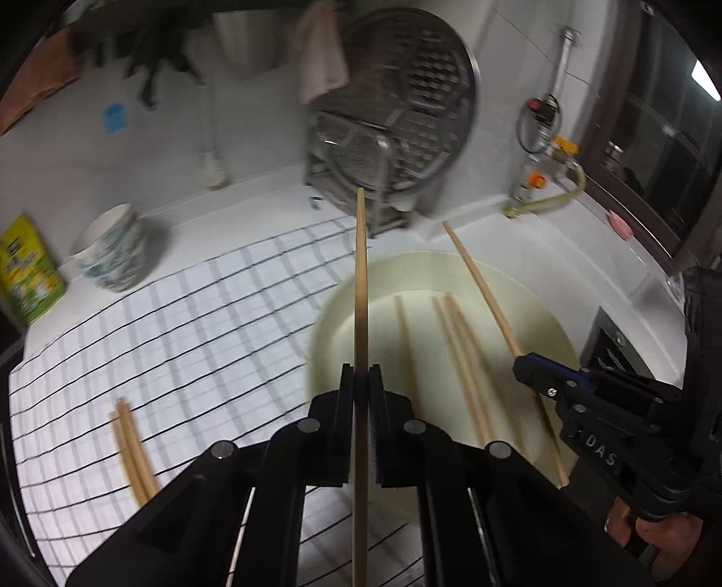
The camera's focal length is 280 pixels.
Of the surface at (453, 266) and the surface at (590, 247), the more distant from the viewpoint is the surface at (590, 247).
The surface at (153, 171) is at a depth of 31.9cm.
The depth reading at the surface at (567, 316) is 39.2cm.
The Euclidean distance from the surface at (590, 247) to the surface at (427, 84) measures 50.6cm.
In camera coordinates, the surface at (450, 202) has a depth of 43.9cm.
